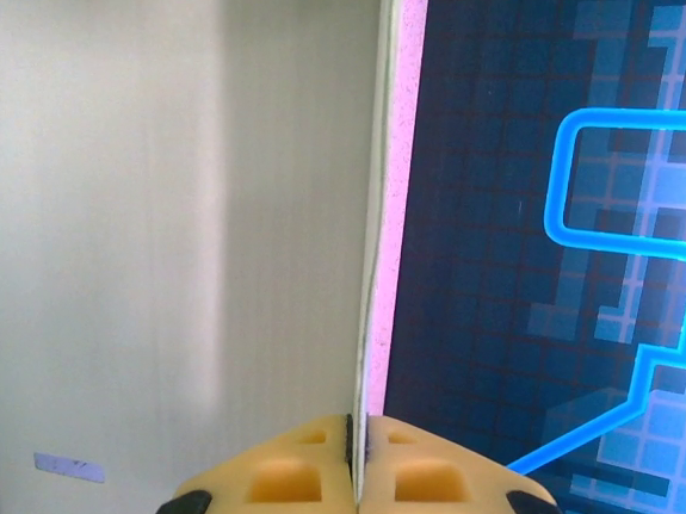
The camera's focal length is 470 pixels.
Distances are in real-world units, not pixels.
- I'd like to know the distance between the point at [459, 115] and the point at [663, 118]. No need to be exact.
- Around 7 inches, point to point.
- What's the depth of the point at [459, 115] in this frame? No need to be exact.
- Depth: 19 inches.
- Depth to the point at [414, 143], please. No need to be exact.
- I'd say 20 inches.
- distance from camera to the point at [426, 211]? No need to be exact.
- Roughly 20 inches.
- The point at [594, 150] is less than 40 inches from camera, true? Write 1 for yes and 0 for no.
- 1
